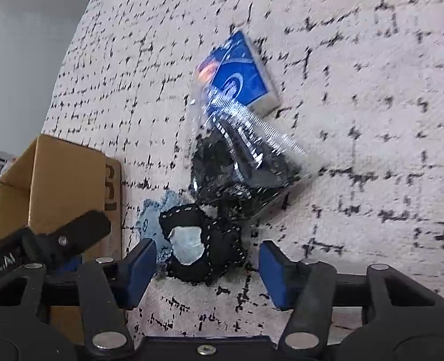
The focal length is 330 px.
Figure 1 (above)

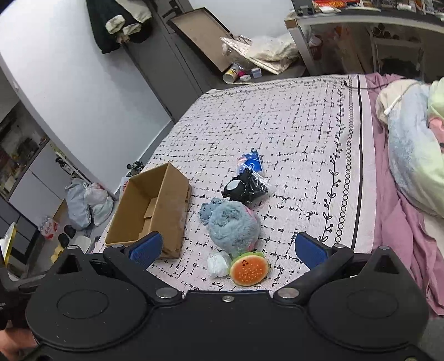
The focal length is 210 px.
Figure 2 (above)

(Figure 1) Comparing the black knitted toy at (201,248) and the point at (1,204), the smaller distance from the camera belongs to the black knitted toy at (201,248).
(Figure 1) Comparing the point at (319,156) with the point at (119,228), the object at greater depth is the point at (119,228).
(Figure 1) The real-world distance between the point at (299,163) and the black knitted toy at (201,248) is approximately 8.0 cm.
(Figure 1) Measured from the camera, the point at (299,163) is 18.6 cm away.
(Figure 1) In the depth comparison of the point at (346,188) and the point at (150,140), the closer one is the point at (346,188).
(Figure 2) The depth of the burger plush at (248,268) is 28.7 cm.
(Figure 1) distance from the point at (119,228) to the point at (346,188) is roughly 21.9 cm
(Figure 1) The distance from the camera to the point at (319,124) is 19.1 cm.
